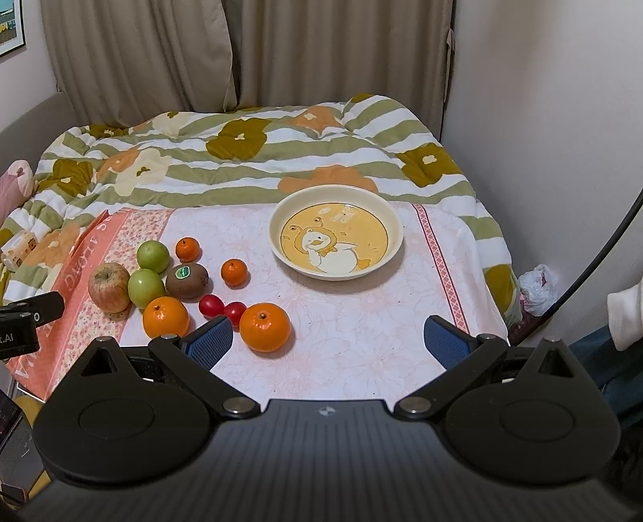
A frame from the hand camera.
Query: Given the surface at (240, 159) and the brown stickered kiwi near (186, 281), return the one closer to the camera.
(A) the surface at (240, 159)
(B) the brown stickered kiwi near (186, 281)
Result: (B) the brown stickered kiwi near (186, 281)
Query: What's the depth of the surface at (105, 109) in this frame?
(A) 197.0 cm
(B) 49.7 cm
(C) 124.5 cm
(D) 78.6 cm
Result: (C) 124.5 cm
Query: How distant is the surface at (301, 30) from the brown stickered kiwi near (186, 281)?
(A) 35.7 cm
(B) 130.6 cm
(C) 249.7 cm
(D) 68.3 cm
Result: (B) 130.6 cm
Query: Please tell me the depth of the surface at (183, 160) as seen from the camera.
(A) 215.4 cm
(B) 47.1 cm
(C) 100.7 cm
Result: (C) 100.7 cm
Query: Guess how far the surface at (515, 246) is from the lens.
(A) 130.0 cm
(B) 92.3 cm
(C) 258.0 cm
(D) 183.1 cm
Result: (B) 92.3 cm
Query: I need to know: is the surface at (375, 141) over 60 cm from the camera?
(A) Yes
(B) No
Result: (A) Yes
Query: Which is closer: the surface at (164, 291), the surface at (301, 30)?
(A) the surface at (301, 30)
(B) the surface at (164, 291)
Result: (B) the surface at (164, 291)
